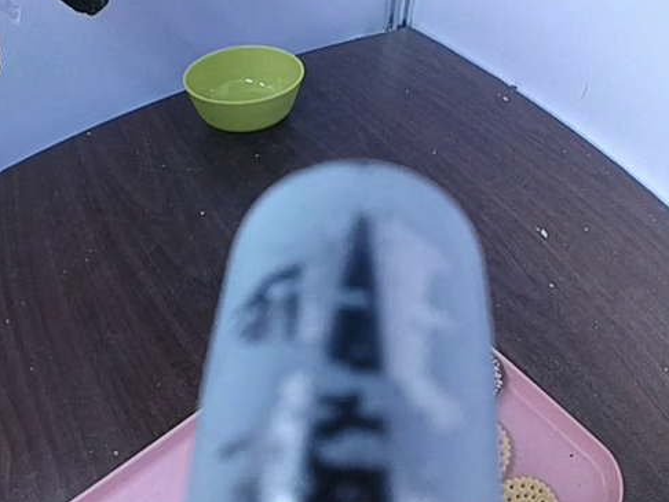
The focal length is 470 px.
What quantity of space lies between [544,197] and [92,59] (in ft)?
1.610

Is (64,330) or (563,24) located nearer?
(64,330)

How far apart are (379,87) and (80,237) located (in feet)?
1.130

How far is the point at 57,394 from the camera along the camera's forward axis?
0.844 feet

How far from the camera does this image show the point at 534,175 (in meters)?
0.419

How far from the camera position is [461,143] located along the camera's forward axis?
0.441 metres

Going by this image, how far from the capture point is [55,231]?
344mm

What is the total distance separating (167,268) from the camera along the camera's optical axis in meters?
0.327

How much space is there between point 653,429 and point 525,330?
0.123 m

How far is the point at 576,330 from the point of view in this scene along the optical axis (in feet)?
1.016

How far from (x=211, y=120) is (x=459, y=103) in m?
0.267

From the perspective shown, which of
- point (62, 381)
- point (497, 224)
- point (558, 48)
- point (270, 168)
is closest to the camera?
point (62, 381)

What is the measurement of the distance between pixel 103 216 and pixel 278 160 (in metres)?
0.160

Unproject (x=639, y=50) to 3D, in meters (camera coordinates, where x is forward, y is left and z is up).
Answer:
(0.391, -0.321, 0.216)

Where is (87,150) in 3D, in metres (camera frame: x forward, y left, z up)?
(0.411, 0.244, 0.101)

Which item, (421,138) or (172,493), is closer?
(172,493)

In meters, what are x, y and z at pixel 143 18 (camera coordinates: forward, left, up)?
(0.448, 0.211, 0.261)

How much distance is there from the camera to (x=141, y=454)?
229 mm

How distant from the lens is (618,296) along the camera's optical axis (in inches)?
13.04

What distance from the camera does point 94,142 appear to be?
1.381 ft

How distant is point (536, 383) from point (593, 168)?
0.272 metres

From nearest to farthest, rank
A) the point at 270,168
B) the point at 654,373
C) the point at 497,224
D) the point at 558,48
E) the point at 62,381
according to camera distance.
the point at 62,381
the point at 654,373
the point at 497,224
the point at 270,168
the point at 558,48

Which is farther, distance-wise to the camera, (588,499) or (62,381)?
(62,381)
